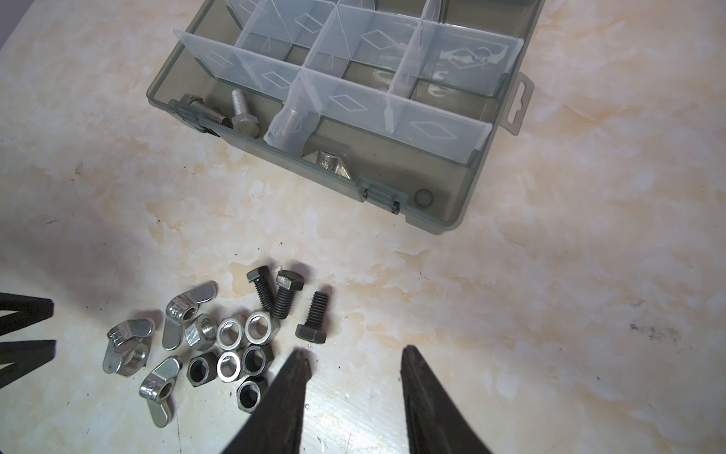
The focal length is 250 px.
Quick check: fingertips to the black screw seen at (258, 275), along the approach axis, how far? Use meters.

0.106

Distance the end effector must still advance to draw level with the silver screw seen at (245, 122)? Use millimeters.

192

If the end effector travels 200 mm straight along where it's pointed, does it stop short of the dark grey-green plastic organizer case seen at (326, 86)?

no

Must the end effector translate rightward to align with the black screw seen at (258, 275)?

no

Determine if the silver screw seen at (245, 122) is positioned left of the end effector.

yes

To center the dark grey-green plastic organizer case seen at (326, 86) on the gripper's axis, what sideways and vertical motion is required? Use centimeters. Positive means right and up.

-1.8, 8.3

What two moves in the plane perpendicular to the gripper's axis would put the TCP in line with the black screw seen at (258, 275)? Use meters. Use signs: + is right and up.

-0.076, -0.047

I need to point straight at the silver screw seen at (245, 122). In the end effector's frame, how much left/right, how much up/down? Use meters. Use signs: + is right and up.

-0.098, 0.053

